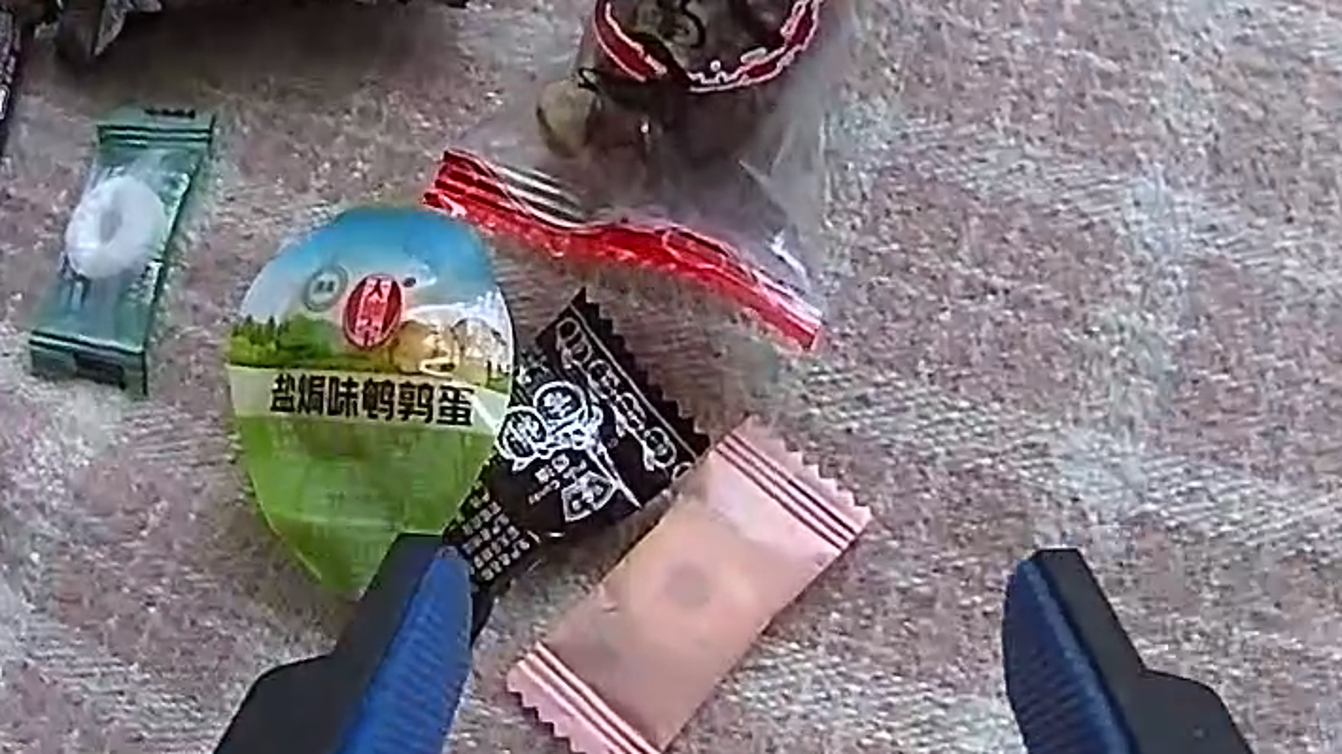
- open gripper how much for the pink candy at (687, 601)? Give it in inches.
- Probably around 0.8 inches.
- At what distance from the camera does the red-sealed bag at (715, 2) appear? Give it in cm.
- Approximately 14.7 centimetres.
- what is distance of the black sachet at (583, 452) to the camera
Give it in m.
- Estimated at 0.152 metres.
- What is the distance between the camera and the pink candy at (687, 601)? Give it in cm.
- Maybe 14.8 centimetres.
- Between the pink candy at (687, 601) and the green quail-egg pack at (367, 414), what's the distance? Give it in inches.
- Around 1.9 inches.
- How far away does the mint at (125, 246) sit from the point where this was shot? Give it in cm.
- It's 17.0 centimetres away.
